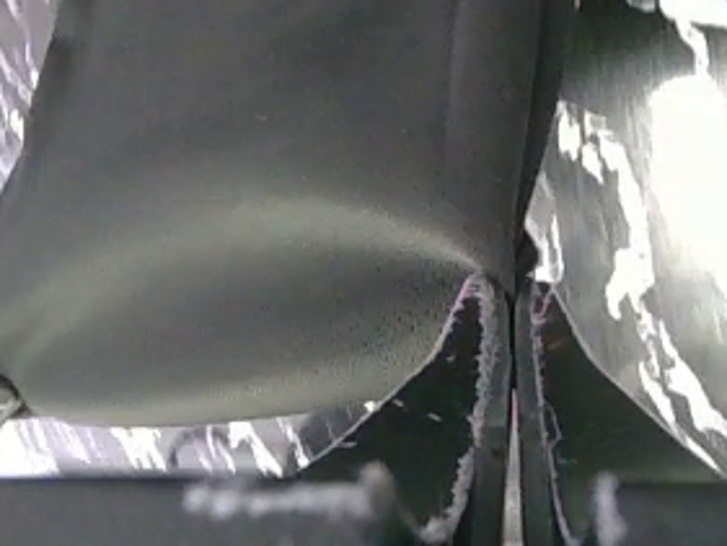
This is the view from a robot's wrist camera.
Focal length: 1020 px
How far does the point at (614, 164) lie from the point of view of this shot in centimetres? ~25.3 centimetres
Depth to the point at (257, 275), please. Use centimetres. ~25.6 centimetres
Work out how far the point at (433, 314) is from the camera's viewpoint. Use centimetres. ~21.5 centimetres
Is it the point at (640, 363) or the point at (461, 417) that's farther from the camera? The point at (640, 363)
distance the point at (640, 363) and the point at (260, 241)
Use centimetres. ~11.2 centimetres
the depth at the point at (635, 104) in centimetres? ~23.8 centimetres
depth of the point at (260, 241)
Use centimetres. ~25.5 centimetres
